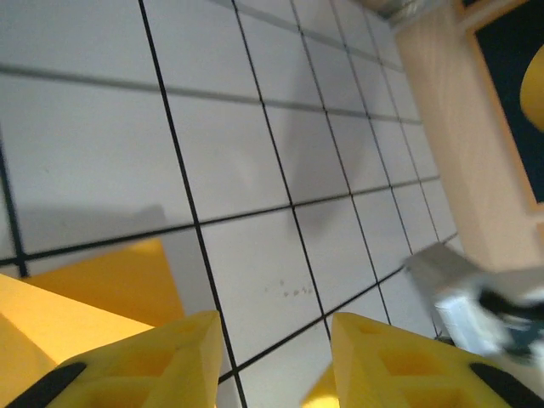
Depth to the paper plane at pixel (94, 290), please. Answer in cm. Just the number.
17.6
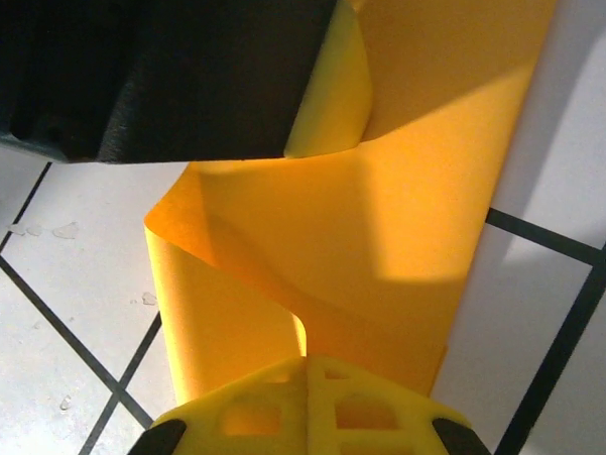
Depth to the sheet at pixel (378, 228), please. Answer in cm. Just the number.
10.8
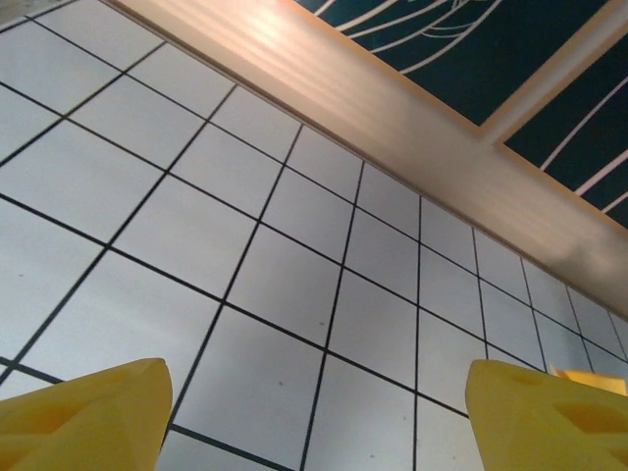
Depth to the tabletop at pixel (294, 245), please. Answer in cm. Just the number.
39.4
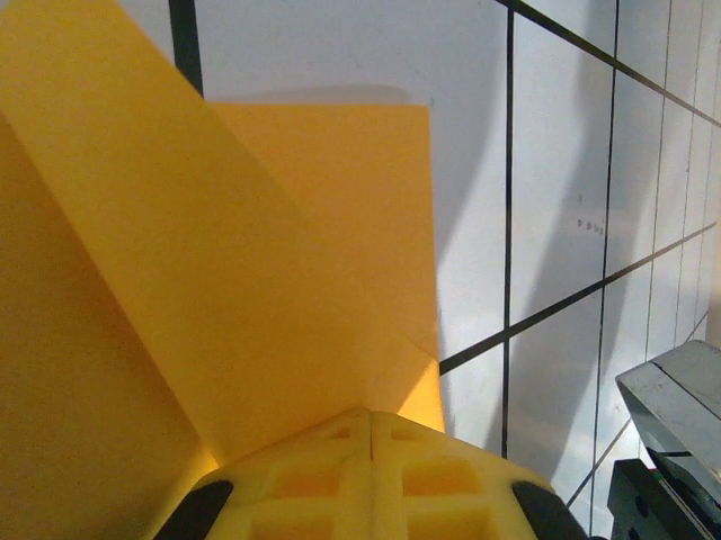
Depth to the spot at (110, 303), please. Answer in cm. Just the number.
5.8
